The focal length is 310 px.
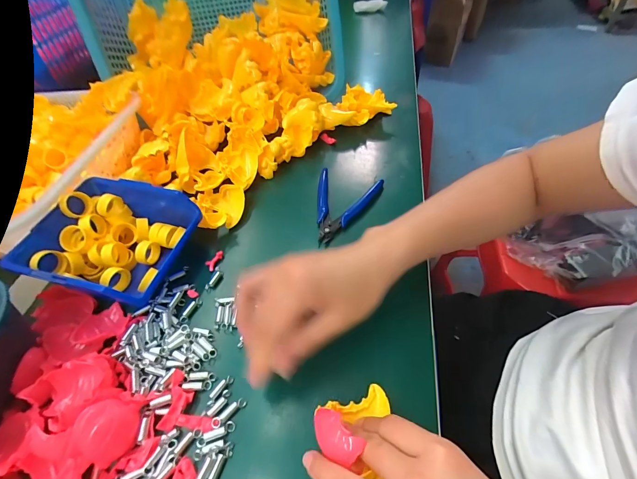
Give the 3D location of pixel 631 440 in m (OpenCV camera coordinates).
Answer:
(0.216, 0.138, 0.217)

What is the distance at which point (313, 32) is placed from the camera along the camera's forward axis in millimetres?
483

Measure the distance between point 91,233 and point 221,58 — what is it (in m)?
0.33

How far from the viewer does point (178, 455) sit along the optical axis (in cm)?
23.5

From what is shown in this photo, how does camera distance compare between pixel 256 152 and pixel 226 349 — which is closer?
pixel 226 349

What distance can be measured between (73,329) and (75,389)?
0.06 m

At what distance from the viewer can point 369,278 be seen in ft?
0.78

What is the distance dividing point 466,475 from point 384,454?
4.5cm

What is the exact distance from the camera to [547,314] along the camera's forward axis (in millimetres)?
378

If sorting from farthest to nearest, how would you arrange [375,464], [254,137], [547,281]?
[547,281] → [254,137] → [375,464]

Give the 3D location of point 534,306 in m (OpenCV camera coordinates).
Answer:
(0.274, 0.084, 0.396)

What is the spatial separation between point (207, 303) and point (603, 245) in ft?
2.13

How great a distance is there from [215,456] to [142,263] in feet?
0.66

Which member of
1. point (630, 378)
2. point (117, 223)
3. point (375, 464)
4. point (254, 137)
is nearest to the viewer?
point (375, 464)

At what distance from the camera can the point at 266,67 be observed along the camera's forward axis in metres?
0.48

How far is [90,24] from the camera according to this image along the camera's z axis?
1.315 ft

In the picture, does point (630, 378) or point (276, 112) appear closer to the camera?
point (630, 378)

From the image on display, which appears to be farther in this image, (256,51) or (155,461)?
(256,51)

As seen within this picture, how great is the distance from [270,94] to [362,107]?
144 millimetres

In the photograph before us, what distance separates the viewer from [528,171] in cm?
29.2

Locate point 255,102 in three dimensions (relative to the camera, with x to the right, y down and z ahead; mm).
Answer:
(-92, -203, 461)

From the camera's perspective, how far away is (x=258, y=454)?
0.24 meters

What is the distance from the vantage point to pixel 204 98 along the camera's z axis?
0.47 meters
